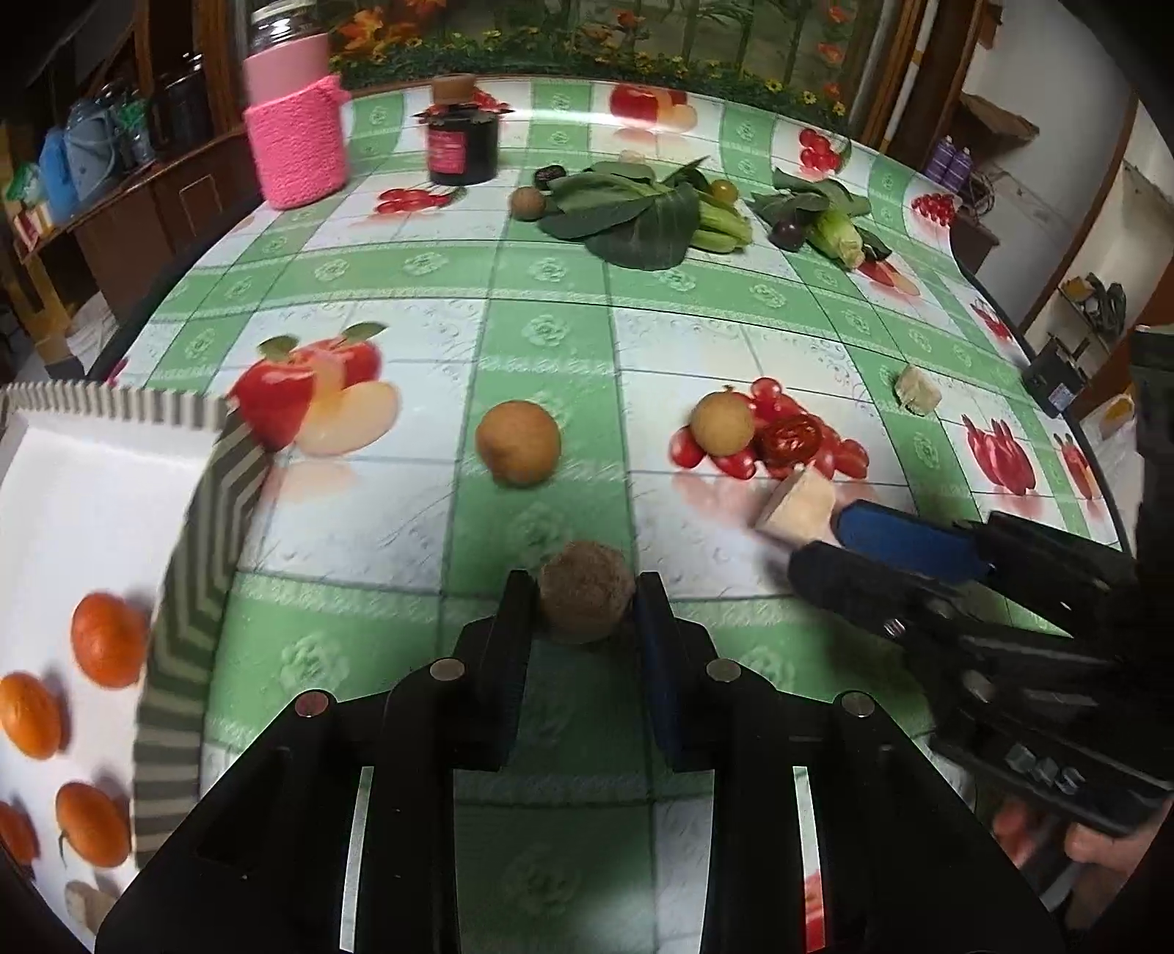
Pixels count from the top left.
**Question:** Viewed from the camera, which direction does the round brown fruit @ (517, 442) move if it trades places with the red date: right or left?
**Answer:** right

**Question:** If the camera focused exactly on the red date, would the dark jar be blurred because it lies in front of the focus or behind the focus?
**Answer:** behind the focus

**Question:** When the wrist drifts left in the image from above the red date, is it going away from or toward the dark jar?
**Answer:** toward

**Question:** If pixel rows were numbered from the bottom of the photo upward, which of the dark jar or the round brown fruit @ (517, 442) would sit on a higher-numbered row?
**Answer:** the dark jar

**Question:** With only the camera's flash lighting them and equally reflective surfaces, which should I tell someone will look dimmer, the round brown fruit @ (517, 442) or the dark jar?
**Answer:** the dark jar

